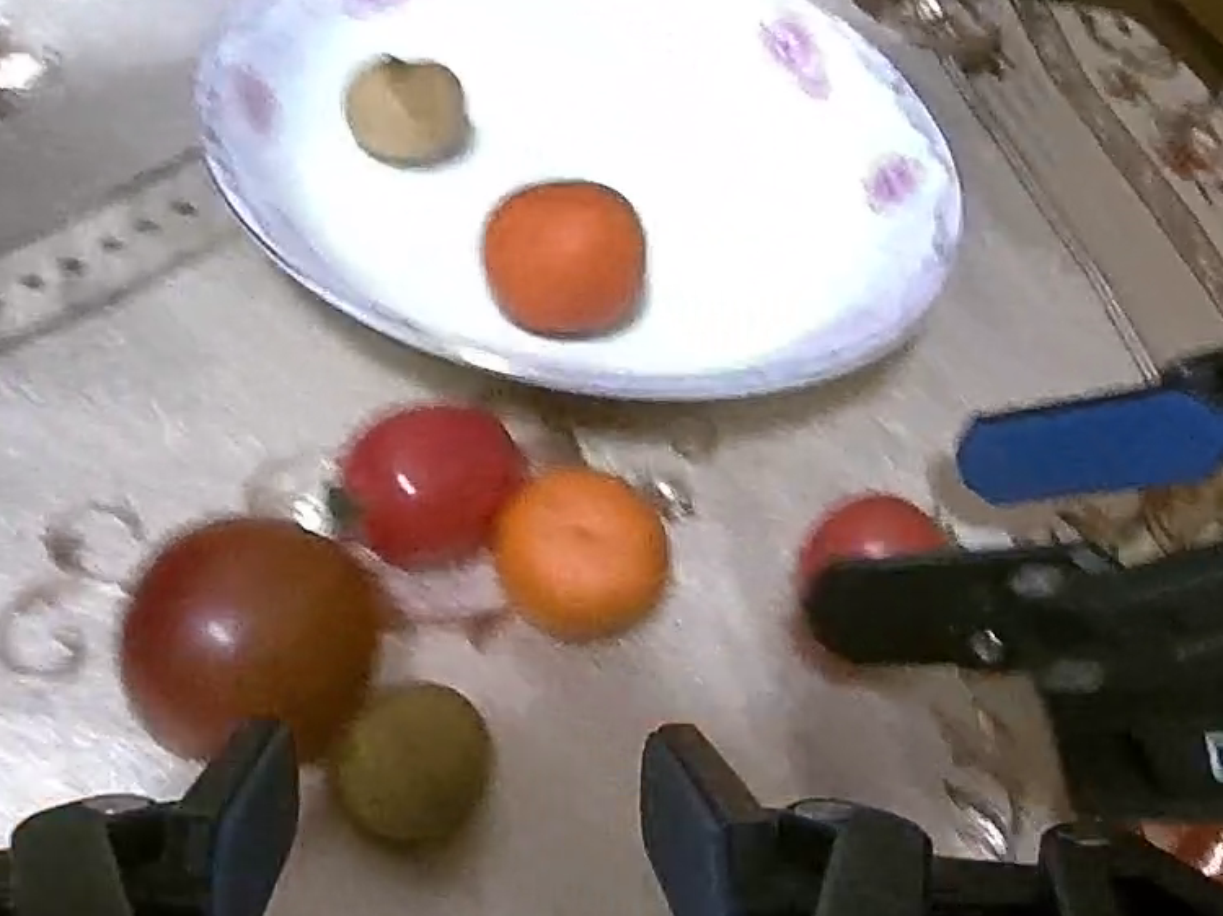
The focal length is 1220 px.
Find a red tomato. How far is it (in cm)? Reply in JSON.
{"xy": [432, 481], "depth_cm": 21.2}
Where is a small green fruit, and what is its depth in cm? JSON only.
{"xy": [411, 765], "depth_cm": 18.0}
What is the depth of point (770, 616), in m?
0.228
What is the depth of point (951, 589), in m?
0.173
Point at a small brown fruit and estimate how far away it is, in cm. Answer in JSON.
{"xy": [403, 111], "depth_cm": 26.8}
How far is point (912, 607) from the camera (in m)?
0.180
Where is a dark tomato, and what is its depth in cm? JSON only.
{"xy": [250, 639], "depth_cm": 17.4}
